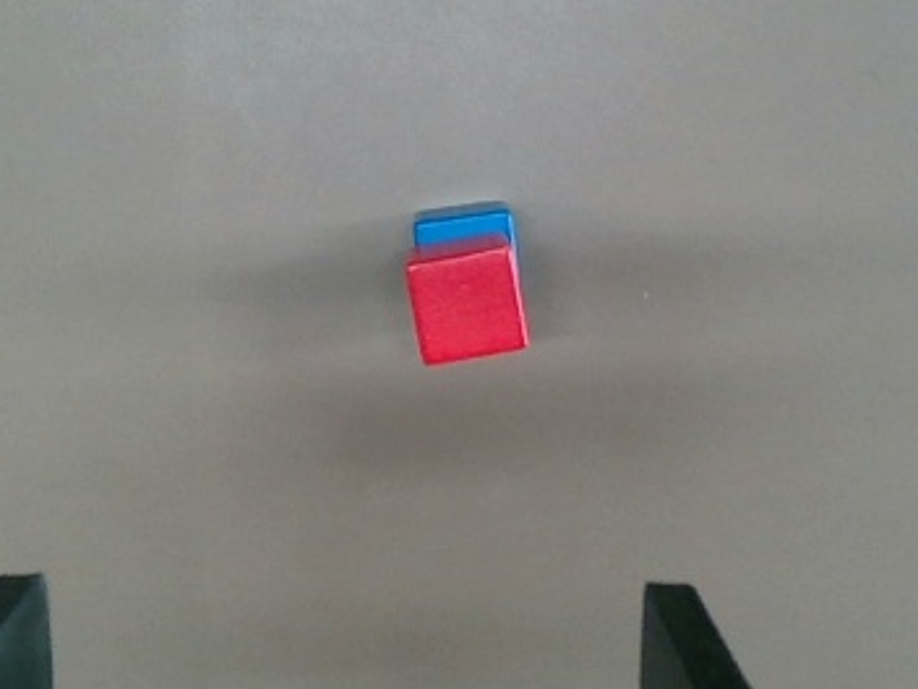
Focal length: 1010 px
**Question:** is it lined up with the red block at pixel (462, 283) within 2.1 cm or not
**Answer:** No

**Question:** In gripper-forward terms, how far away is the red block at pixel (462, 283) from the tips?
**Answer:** 0.298 m

